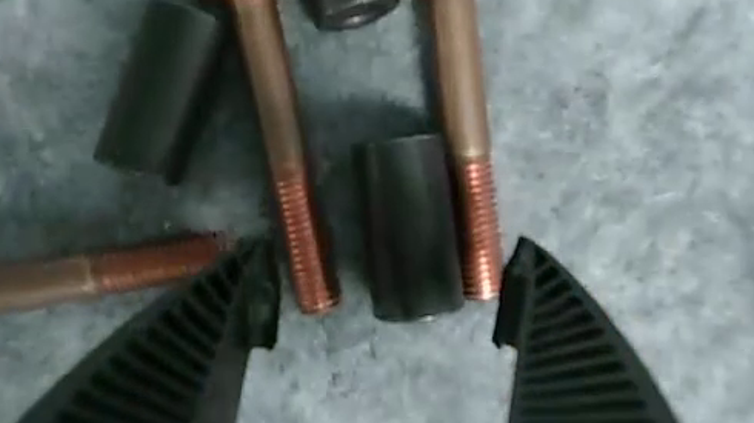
How long is the short dark metal cylindrical sleeve at <414, 262> physically in centimeters? Round it.

3 cm.

